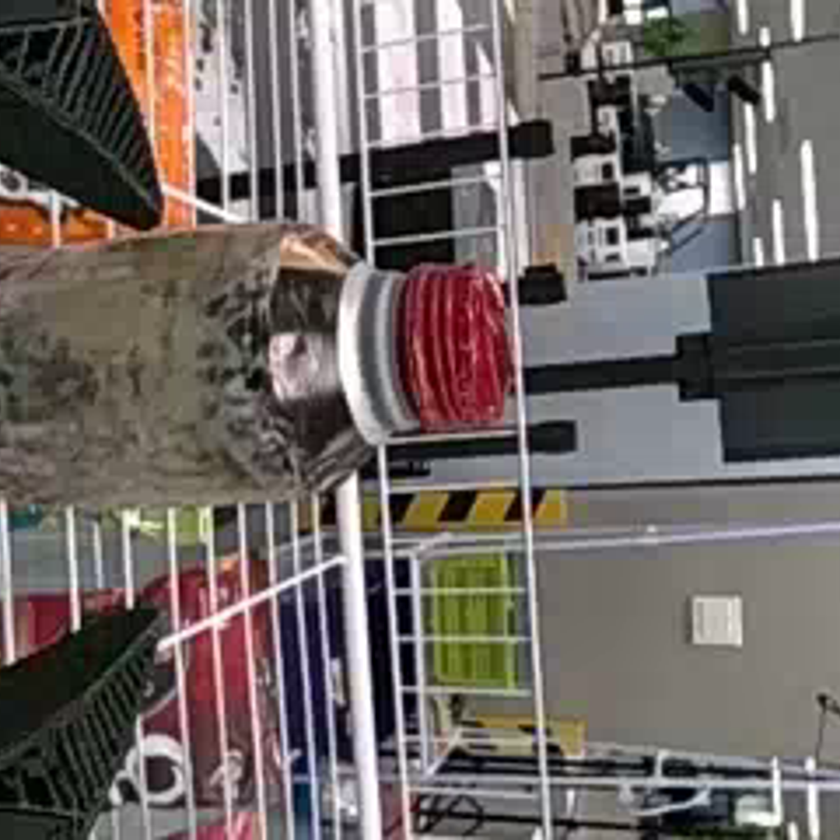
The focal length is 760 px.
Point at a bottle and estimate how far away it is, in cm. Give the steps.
Pixel: (141, 372)
Edge pixels: (206, 225), (222, 501)
Size in the image = sqrt((222 - 206)**2 + (501 - 225)**2) = 276 px
Real size ~ 6.2 cm
Depth = focal length * real size / size in the image = 760 * 6.2 / 276 = 17.1 cm
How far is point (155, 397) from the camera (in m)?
0.16
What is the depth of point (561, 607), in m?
2.03
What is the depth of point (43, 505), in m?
0.18
